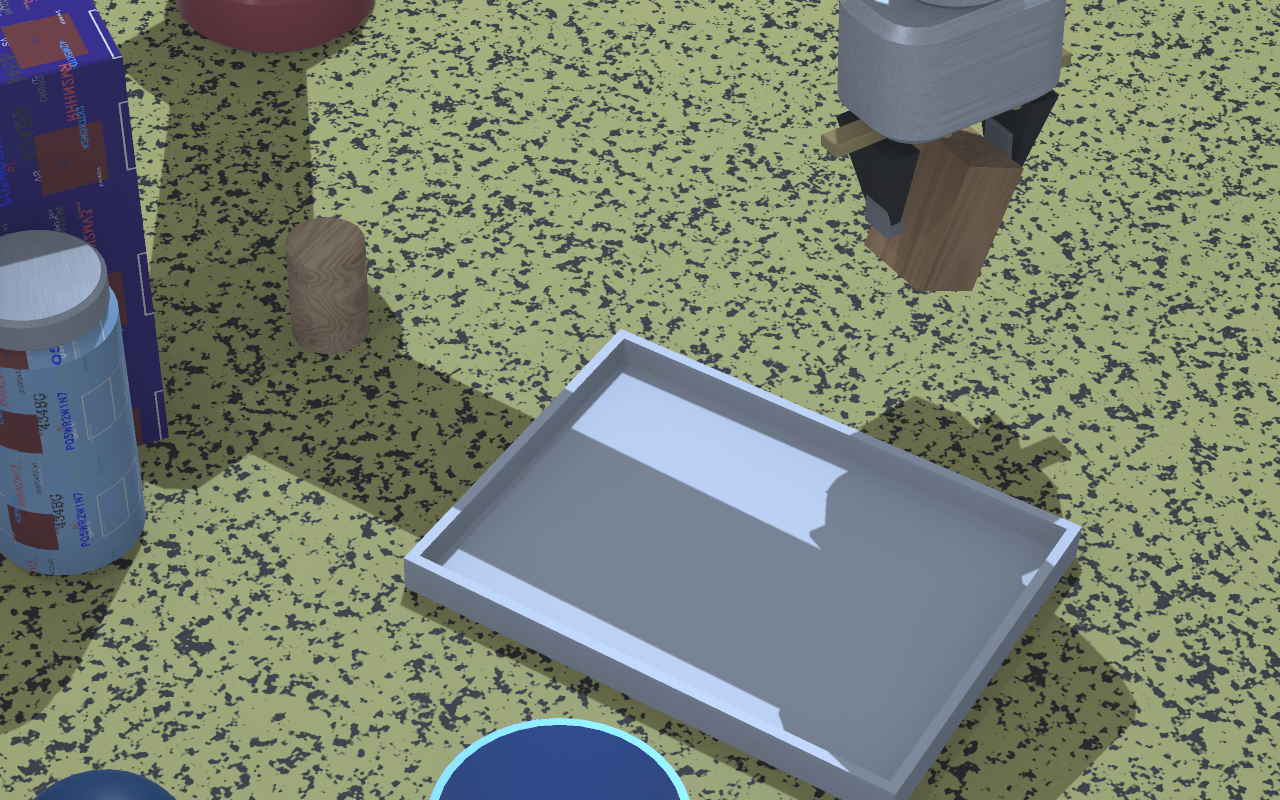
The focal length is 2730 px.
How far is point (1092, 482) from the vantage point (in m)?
1.14

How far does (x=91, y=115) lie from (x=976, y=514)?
1.275 feet

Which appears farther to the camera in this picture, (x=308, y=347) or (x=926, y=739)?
(x=308, y=347)

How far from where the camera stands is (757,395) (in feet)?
3.77

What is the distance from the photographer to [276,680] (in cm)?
104.9

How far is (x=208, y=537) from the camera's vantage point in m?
1.10

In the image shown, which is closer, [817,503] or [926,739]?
[926,739]

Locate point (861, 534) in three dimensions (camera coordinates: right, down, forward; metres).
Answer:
(0.090, 0.055, 1.111)

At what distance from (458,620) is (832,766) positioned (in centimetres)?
16.5

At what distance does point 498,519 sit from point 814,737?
0.17 metres

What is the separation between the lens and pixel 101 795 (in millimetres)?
922

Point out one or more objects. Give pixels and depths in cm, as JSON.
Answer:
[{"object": "tray", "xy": [748, 568], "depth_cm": 109.5}, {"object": "jar", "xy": [64, 410], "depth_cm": 102.0}]

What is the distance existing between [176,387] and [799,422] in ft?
0.87

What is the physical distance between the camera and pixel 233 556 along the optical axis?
1096 mm

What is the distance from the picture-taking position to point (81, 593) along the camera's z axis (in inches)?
42.47

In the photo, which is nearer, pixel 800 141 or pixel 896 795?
pixel 896 795

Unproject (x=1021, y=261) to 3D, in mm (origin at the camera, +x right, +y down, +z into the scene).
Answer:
(174, -63, 1245)

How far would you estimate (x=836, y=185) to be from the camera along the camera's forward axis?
1282 mm
